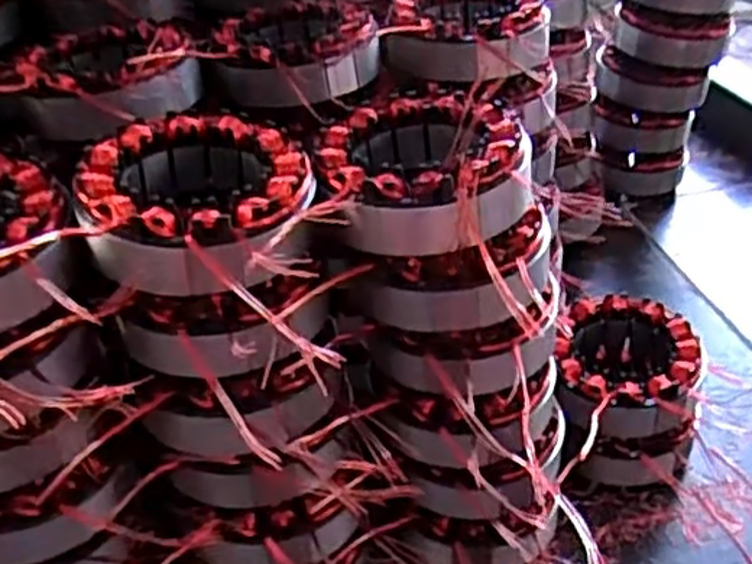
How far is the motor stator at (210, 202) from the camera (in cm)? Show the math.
Opposite edges: (72, 189), (316, 189)
True span ≈ 9.2 cm
Span in pixels = 316 − 72 = 244 px
Focal length ≈ 910 px
Distance = focal length × true span / span in pixels = 910 × 9.2 / 244 = 34.3 cm
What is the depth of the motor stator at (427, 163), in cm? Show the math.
Opposite edges: (317, 172), (532, 172)
True span ≈ 8.7 cm
Span in pixels = 532 − 317 = 215 px
Distance = focal length × true span / span in pixels = 910 × 8.7 / 215 = 36.8 cm
